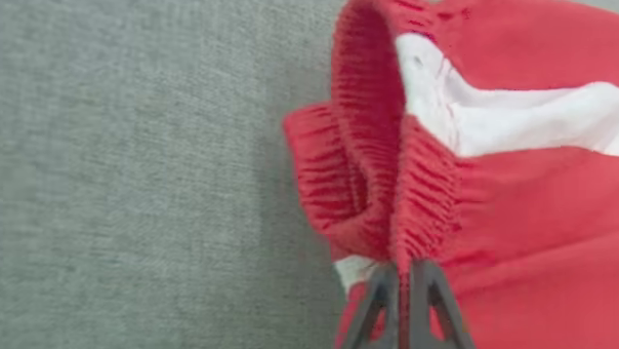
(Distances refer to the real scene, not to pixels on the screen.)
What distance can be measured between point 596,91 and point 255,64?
0.428 ft

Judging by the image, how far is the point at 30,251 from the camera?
0.392 feet

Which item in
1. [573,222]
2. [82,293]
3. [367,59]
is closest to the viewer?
[82,293]

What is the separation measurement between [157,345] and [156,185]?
0.133ft

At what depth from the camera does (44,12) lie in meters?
0.138

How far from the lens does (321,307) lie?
0.484 feet

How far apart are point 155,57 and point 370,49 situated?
5.8cm

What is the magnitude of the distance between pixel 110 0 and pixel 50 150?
0.045 metres

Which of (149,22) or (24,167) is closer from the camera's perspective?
(24,167)

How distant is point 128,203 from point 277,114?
0.052 m

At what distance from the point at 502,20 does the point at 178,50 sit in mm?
108

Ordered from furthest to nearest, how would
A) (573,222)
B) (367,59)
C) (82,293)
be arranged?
(573,222), (367,59), (82,293)

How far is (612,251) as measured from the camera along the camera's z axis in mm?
161

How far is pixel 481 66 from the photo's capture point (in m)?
0.169

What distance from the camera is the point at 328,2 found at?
0.186m

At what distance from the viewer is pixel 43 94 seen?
13.1cm

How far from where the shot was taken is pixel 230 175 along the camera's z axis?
0.481ft

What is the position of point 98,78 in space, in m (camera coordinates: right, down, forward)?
(-0.051, -0.023, 0.139)

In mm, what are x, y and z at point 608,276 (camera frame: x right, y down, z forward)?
(107, 35, 160)

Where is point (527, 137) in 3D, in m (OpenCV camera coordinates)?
(0.076, -0.014, 0.167)

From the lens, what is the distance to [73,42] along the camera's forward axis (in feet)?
0.456

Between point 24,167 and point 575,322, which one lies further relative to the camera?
point 575,322

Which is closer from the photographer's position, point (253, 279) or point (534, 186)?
point (253, 279)
